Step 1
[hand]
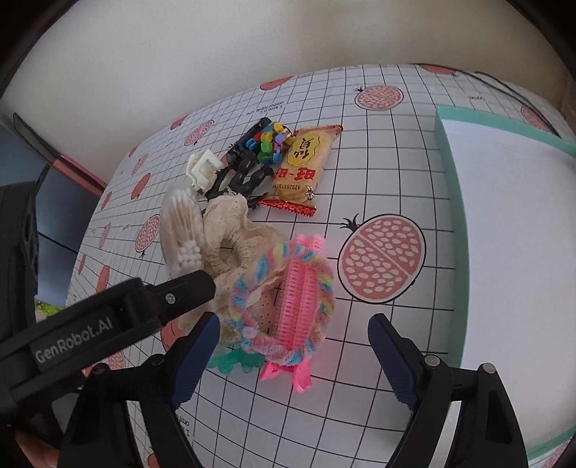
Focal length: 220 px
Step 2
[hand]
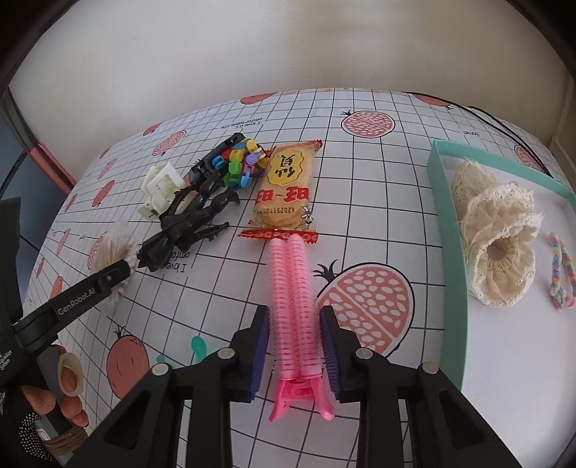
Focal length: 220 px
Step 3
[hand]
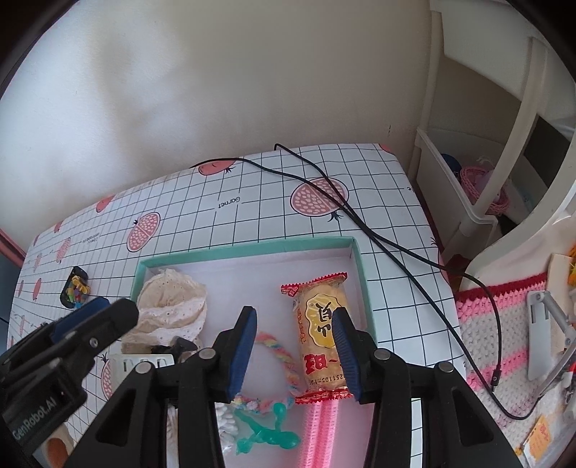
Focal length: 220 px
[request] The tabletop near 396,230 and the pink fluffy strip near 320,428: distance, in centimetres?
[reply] 20.2 cm
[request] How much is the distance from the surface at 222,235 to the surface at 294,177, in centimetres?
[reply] 11.6 cm
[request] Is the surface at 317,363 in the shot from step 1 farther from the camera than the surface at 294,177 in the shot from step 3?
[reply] Nope
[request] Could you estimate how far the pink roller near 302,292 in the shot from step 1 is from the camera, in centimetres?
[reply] 13.4 cm
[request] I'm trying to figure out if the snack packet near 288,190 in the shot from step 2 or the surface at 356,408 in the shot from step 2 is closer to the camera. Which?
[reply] The surface at 356,408 in the shot from step 2
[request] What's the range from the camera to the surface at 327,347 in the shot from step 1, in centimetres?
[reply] 14.4 cm
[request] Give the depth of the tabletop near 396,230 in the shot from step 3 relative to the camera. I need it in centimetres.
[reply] 22.1 cm
